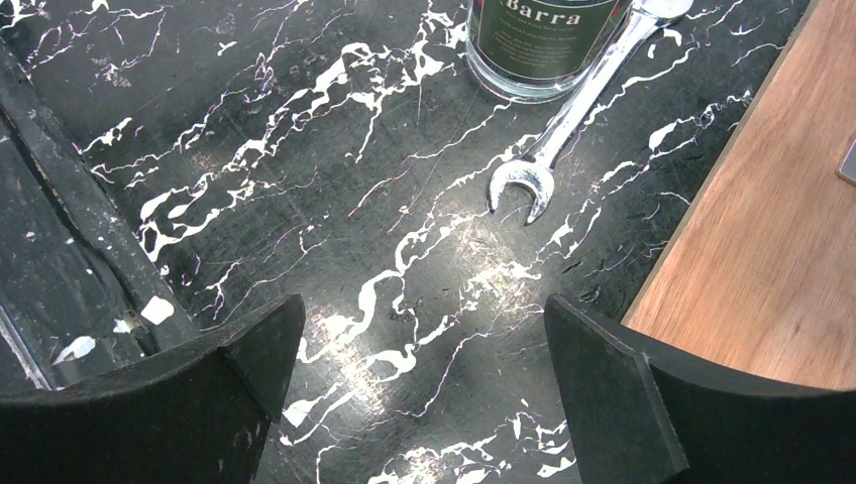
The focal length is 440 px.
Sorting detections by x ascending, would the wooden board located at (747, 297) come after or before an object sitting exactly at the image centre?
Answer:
after
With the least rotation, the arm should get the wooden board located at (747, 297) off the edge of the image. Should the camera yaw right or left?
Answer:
left
